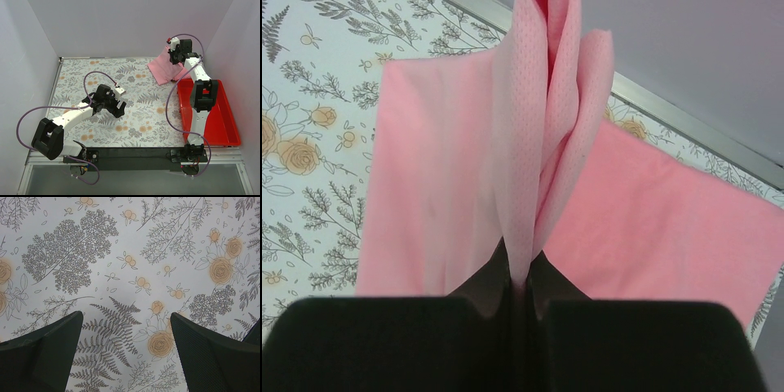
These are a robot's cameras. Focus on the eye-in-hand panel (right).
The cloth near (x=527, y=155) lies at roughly 3.5 in from the camera.
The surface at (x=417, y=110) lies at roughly 9.8 in from the camera.
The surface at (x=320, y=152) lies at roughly 10.4 in from the camera.
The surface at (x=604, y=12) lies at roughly 10.2 in from the camera.
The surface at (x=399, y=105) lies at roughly 9.9 in from the camera.
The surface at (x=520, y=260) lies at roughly 4.2 in from the camera.
